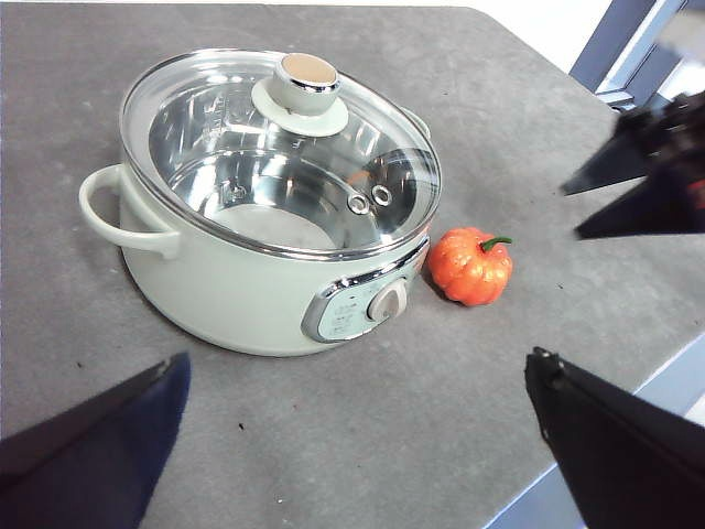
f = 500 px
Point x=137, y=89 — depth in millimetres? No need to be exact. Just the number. 363
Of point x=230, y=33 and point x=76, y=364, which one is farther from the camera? point x=230, y=33
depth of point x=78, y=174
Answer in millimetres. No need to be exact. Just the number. 478
